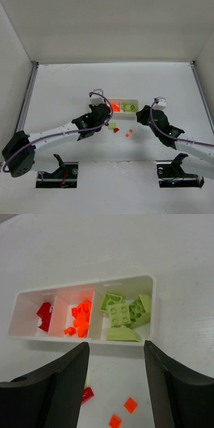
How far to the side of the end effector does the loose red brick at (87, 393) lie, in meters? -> 0.052 meters left
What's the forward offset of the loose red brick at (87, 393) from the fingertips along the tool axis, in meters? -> around 0.014 meters
